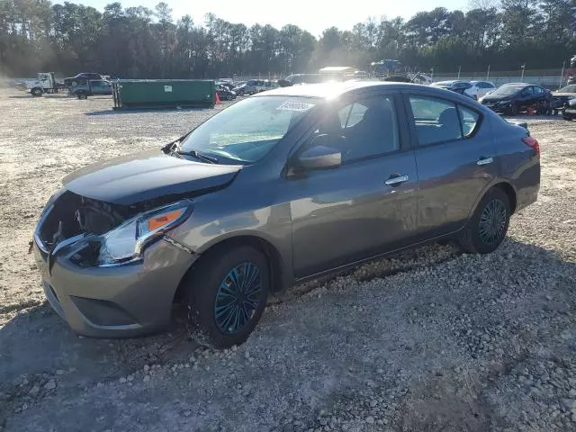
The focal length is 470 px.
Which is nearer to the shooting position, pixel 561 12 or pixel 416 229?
pixel 416 229

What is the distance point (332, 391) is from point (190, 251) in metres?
1.23

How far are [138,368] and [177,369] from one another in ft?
0.88

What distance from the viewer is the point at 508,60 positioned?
242ft

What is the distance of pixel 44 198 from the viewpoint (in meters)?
7.21

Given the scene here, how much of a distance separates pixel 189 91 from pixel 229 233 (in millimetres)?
27718

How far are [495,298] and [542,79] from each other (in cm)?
6329

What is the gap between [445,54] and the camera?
79812 mm

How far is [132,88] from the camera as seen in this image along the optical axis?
27.8 metres

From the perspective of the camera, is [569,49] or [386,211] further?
[569,49]

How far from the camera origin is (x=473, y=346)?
334cm

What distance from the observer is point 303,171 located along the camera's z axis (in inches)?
133

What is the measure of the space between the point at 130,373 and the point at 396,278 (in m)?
2.51

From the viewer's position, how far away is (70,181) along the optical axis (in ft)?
11.6

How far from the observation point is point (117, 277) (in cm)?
277

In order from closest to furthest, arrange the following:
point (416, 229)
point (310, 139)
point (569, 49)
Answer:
1. point (310, 139)
2. point (416, 229)
3. point (569, 49)

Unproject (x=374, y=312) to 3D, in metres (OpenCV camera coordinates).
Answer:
(0.71, 0.79, 3.80)

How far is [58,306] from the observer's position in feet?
10.2

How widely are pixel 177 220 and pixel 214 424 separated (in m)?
1.20

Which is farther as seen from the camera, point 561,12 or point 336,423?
point 561,12

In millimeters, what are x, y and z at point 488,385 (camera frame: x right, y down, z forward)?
(1264, 1071, 2938)

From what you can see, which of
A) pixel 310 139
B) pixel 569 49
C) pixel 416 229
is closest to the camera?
pixel 310 139

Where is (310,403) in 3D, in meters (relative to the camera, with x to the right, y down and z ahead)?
(0.14, 1.12, 2.77)
